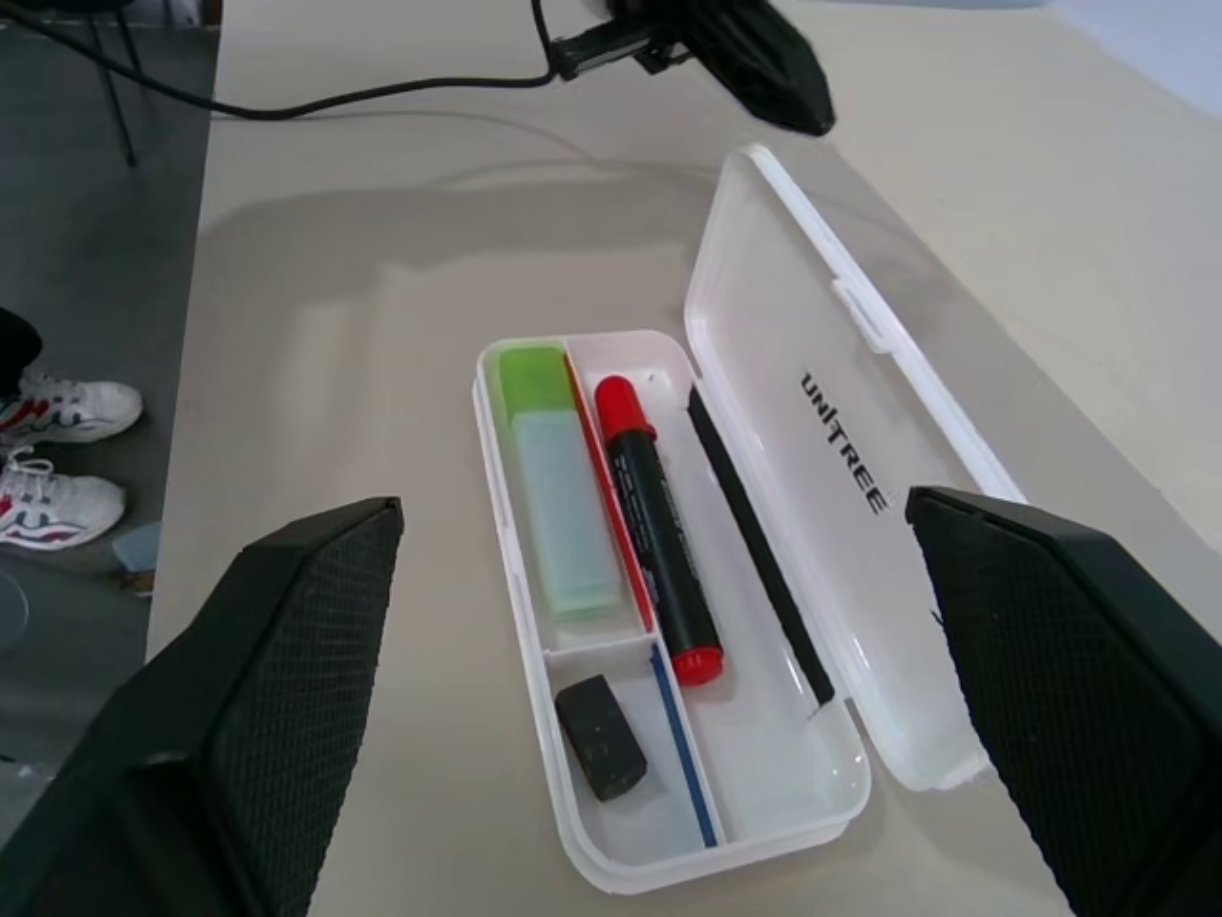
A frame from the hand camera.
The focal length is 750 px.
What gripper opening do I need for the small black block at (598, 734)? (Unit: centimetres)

About 1.7 cm

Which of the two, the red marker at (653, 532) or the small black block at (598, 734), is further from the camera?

The red marker

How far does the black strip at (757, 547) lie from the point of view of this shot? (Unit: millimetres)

About 266 mm

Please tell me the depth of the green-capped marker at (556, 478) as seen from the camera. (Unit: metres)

About 0.274 m

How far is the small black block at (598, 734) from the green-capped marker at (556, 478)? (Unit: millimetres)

About 95 mm

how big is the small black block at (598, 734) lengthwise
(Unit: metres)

About 0.033 m

